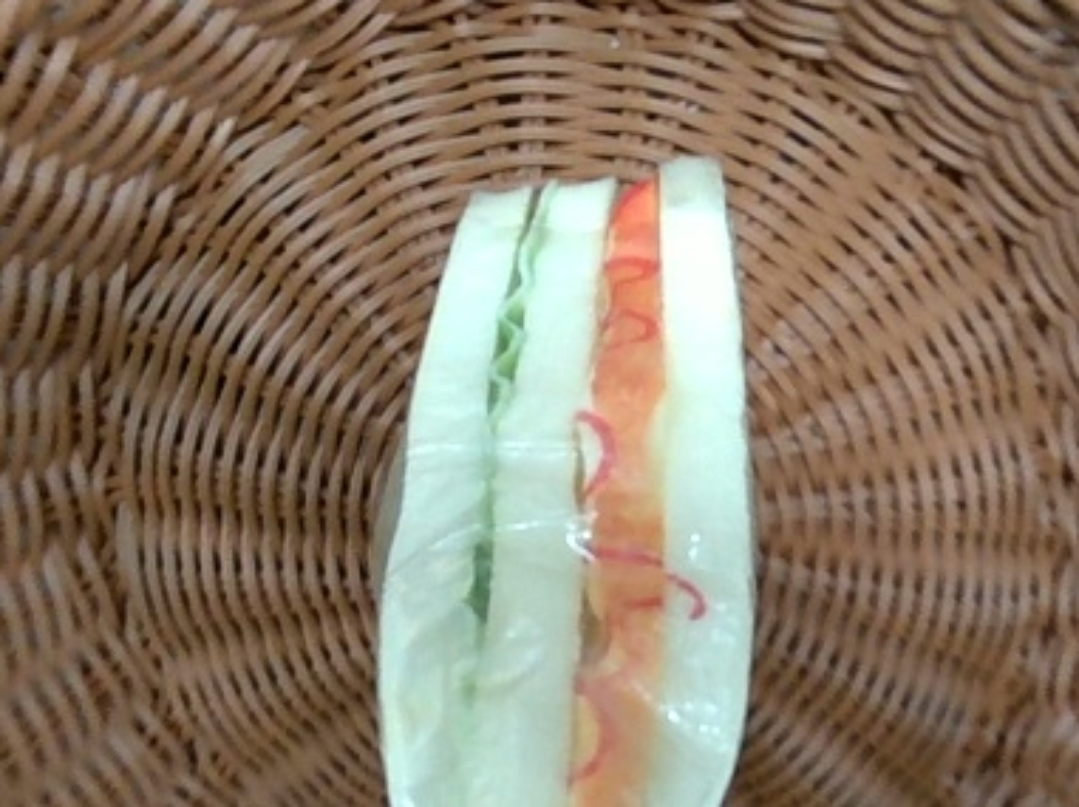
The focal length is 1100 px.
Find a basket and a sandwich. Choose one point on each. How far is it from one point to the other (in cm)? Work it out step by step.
Basket: pixel (97, 411), depth: about 24.7 cm
Sandwich: pixel (573, 581), depth: about 14.5 cm
Offset across the image: about 11.9 cm
Depth offset = 24.7 - 14.5 = 10.2 cm
Straight-line distance = sqrt(offset across the image^2 + depth offset^2) = sqrt(11.9^2 + 10.2^2) = 15.7 cm
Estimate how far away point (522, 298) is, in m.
0.164
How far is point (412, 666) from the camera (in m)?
0.143
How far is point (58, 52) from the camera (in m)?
0.198
